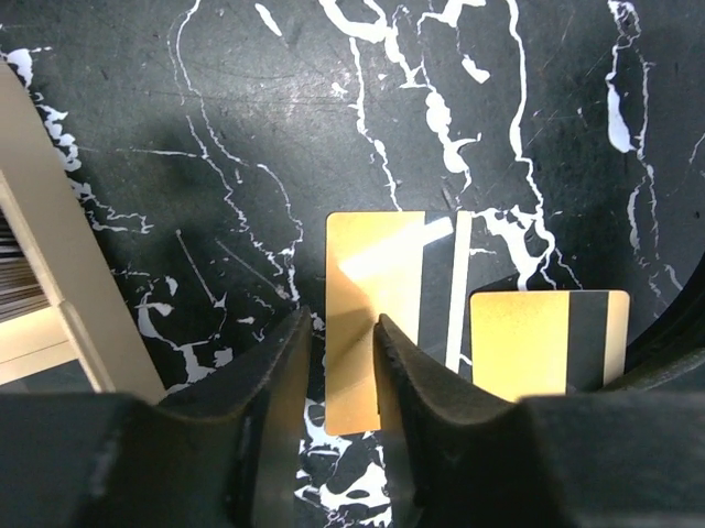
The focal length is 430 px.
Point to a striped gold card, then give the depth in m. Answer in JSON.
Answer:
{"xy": [529, 341], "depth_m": 0.169}

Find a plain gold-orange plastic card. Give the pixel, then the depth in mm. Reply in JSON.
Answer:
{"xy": [375, 253], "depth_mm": 151}

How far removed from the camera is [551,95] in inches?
6.04

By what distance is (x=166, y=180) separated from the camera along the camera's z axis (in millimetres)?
129

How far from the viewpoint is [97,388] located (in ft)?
0.315

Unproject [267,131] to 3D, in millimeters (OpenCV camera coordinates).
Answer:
(-24, -42, 133)

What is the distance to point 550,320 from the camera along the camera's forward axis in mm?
166

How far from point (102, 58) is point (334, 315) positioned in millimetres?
104

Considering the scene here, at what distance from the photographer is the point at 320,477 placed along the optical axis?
168mm

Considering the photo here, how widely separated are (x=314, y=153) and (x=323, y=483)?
12.6 centimetres

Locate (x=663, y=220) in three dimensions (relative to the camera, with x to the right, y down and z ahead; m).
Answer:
(0.134, -0.020, 0.180)

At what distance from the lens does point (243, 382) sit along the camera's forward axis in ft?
0.282

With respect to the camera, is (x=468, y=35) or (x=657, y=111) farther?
(x=657, y=111)

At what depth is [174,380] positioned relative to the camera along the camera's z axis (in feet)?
0.474

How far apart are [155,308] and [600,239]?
17.0 centimetres

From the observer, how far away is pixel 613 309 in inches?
6.36

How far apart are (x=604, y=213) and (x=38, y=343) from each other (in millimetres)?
205

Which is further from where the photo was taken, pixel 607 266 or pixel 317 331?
pixel 607 266

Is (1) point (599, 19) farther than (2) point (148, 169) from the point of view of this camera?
Yes
